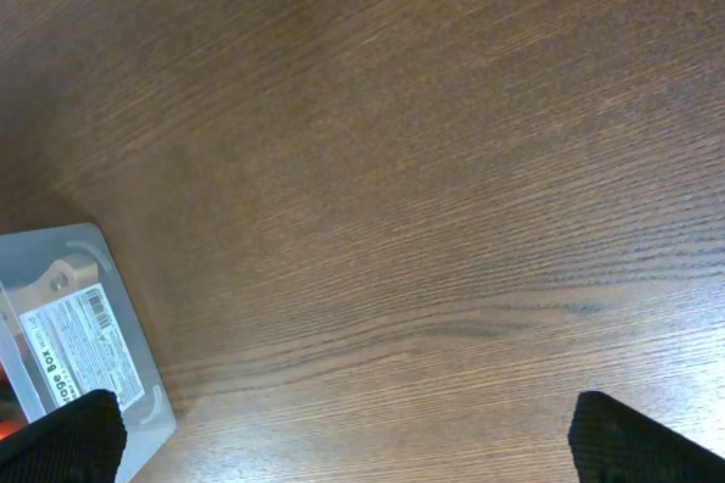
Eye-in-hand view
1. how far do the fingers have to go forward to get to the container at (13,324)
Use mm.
Estimated 130 millimeters.
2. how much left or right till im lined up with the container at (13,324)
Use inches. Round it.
Roughly 7 inches left for the container at (13,324).
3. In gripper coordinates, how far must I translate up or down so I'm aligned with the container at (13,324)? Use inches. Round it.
Shift 3 inches down.
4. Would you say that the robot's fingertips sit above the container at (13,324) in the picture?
No.
